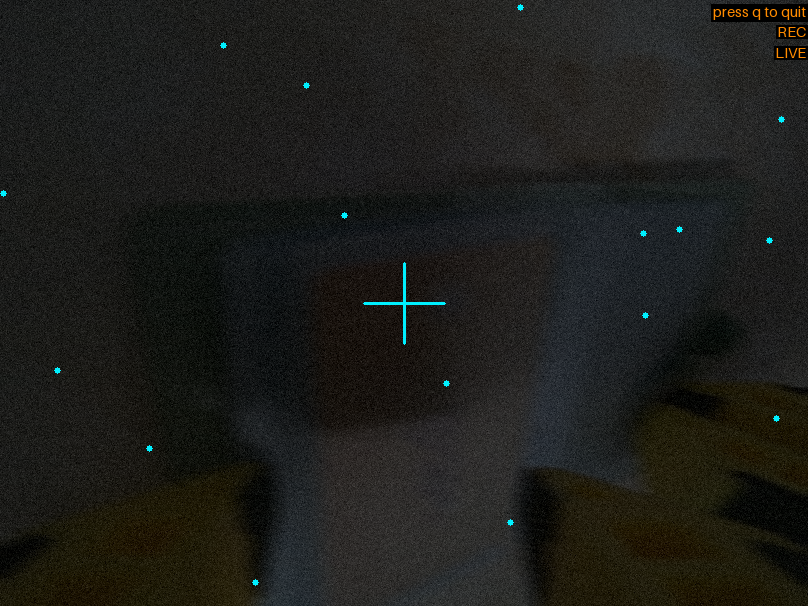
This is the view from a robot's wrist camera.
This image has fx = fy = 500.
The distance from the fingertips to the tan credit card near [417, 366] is 0.02 metres.
